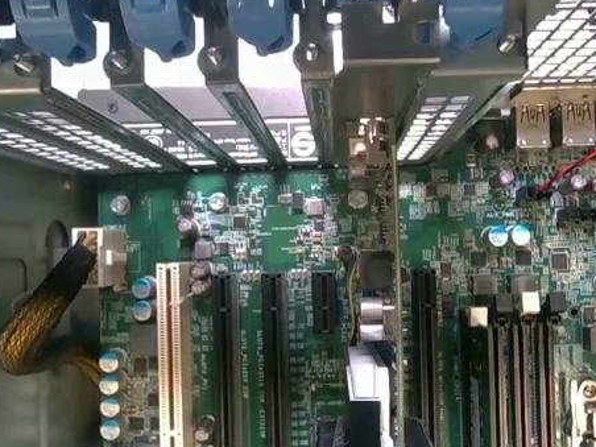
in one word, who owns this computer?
unknown
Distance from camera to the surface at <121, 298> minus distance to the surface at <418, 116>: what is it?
~81 millimetres
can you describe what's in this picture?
it's a view inside an open computer case, with a green circuit board, several slots, metal brackets with blue clips and a bundled cable on the left.
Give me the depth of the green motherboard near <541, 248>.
~209 millimetres
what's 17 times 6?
it's 102
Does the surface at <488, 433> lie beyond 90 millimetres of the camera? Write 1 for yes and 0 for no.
1
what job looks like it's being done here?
it looks like a card is being put into or taken out of a computer.
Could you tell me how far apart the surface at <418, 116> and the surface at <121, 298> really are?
~147 millimetres
